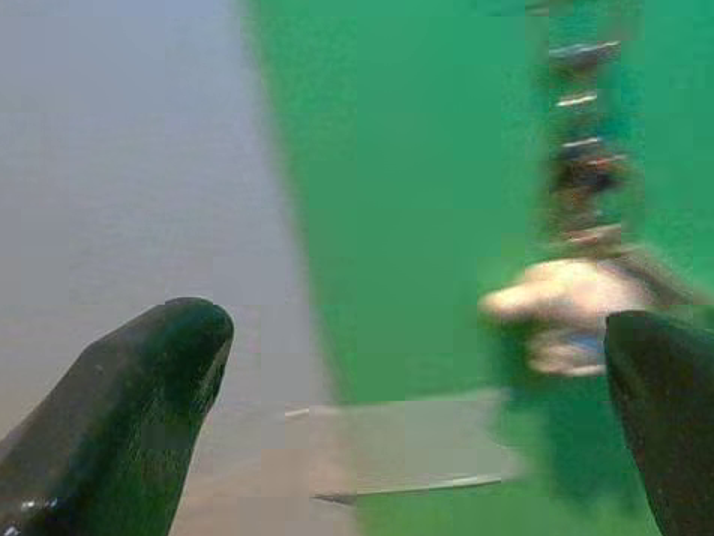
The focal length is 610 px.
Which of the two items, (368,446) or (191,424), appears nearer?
(191,424)

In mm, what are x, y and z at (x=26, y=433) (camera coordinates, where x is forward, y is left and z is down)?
(62, 34, 17)

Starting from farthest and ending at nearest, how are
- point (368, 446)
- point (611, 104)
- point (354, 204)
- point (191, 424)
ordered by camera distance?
point (368, 446)
point (354, 204)
point (611, 104)
point (191, 424)

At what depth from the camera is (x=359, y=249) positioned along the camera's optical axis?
0.652 ft

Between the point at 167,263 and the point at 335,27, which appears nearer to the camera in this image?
the point at 335,27

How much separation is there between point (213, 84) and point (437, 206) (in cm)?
7.8

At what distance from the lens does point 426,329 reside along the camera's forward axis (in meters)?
0.205

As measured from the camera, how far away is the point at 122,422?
0.064m

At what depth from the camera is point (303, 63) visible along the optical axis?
0.588ft

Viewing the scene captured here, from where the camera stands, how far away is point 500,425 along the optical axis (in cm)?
21.8

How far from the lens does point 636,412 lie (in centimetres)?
8.7

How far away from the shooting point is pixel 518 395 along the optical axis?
0.691 ft

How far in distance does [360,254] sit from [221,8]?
8.4 centimetres

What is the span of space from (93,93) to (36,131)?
0.078 ft

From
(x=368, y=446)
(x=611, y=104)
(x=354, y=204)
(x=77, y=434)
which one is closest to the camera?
(x=77, y=434)

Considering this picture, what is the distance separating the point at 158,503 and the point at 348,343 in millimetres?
139

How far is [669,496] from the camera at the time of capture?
7.9 centimetres

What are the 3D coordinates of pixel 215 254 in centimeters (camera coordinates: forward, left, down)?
(20.9, 4.8, -0.5)

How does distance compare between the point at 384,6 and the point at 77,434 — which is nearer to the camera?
the point at 77,434

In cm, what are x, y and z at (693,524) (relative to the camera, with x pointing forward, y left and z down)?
(7.4, -4.1, 3.2)

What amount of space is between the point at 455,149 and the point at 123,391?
13.1 centimetres

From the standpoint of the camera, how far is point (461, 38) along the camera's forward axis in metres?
0.164

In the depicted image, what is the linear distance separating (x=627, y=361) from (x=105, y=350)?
0.073 meters
